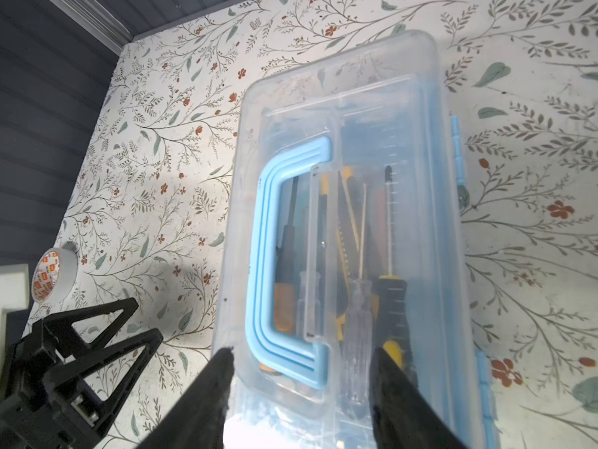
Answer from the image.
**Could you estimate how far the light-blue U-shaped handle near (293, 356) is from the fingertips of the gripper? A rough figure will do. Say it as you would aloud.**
Forty-five millimetres

